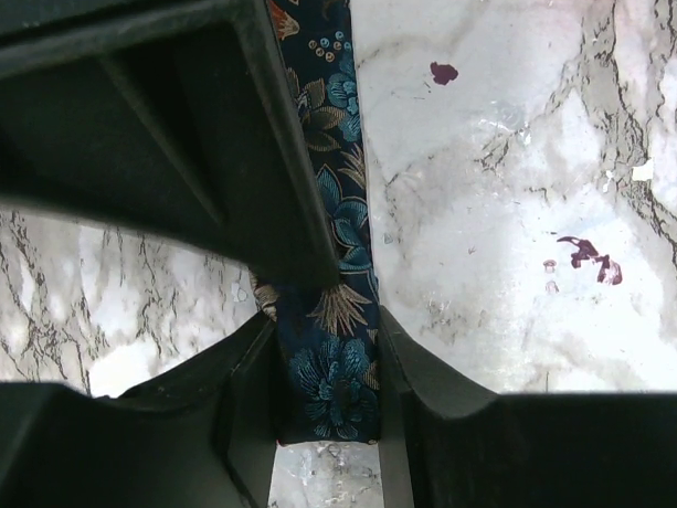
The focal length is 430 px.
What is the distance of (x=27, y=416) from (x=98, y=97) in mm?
61

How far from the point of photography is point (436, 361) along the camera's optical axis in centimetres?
9.2

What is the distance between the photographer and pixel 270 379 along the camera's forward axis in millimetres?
114

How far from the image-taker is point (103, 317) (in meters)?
0.16

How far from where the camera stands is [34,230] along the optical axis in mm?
164

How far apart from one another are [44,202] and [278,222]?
4.8cm

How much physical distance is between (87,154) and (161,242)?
0.08m

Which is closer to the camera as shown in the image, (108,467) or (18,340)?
(108,467)

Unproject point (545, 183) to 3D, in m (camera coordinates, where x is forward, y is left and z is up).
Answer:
(0.148, -0.071, 0.024)

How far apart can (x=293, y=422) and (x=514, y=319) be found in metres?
0.08

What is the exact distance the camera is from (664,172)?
0.475ft

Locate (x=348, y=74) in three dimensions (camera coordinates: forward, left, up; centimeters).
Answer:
(14.0, -0.3, 5.8)

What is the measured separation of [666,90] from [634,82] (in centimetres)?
1.1

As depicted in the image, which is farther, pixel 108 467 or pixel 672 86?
pixel 672 86

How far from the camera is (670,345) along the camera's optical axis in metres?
0.15

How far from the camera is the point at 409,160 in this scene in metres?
0.15

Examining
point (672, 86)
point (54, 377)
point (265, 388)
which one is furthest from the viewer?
point (54, 377)

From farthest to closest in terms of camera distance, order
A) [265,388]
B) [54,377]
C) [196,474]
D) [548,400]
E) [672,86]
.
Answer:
1. [54,377]
2. [672,86]
3. [265,388]
4. [196,474]
5. [548,400]

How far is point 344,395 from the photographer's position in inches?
4.65

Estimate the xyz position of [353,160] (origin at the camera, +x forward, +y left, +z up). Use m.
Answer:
(0.138, -0.005, 0.030)

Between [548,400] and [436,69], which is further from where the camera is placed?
[436,69]

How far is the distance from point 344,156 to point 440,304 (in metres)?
0.06

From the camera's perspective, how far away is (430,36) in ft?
0.49
